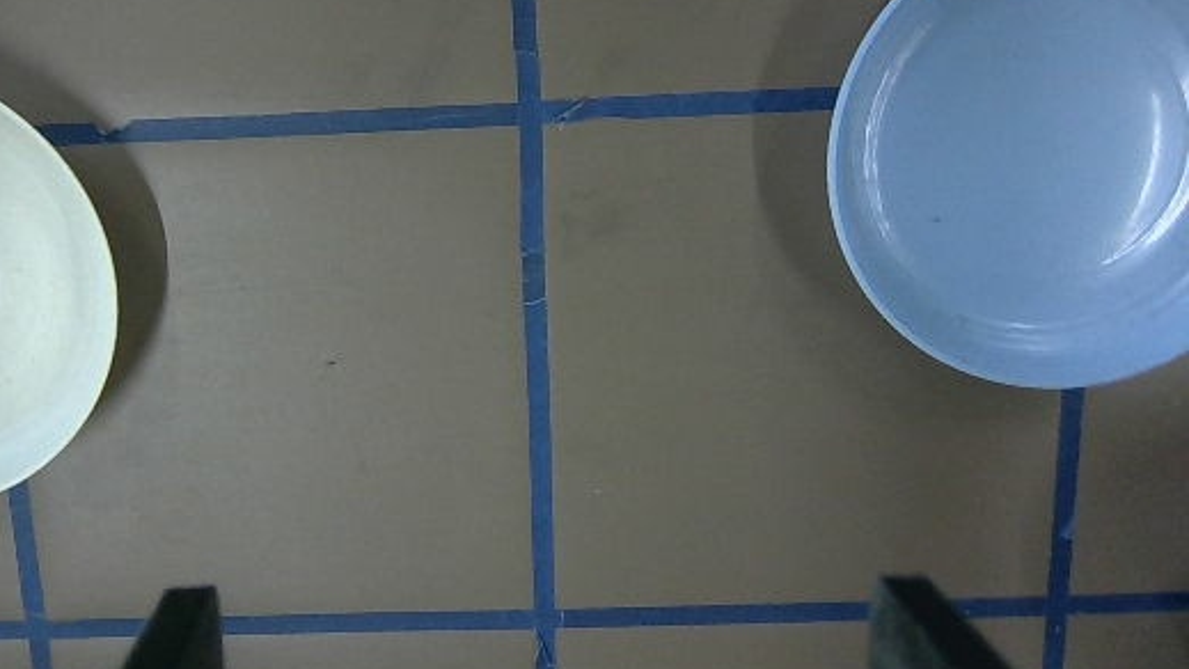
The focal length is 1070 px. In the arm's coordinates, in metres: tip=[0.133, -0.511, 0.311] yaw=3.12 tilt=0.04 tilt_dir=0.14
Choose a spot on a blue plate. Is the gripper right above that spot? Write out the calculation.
Blue plate: at (1009, 152)
Spot straight below the gripper: (519, 267)
Gap right in the picture ≈ 0.210 m
Gap up in the picture ≈ 0.048 m
Picture right, in the arm's axes = (cos(yaw), sin(yaw)) = (cos(3.12), sin(3.12)) = (-1.000, 0.022)
Picture up, in the arm's axes = (-sin(yaw), cos(yaw)) = (-0.022, -1.000)
Move = gap right × picture right + gap up × picture up = 0.210 × (-1.000, 0.022) + 0.048 × (-0.022, -1.000) = (-0.211, -0.043) m
Goal = tip + move = (0.133, -0.511) + (-0.211, -0.043) = (-0.078, -0.554) m
Distance to move = √((-0.211)² + (-0.043)²) = 0.215 m
Lined up (within 0.02 m)? 0.215 ≥ 0.02, so no
